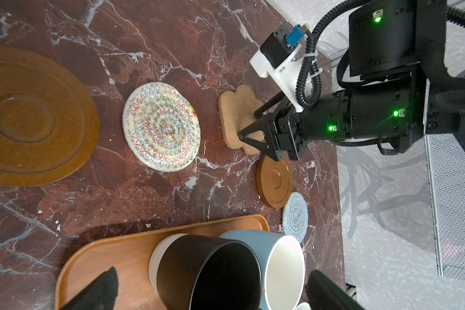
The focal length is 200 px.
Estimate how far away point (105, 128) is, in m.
0.213
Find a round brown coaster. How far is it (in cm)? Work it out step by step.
Pixel: (16, 118)
Edges: (15, 48), (15, 185)
Size in the image = 185 − 48 = 137 px
Real size ≈ 10.7 cm
Depth = focal length × real size / size in the image = 200 × 10.7 / 137 = 15.6 cm
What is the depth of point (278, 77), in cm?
24.0
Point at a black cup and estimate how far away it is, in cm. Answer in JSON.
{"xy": [209, 273], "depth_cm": 24.5}
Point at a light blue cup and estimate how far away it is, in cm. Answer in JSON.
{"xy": [275, 288], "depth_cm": 24.9}
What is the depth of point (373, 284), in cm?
61.5
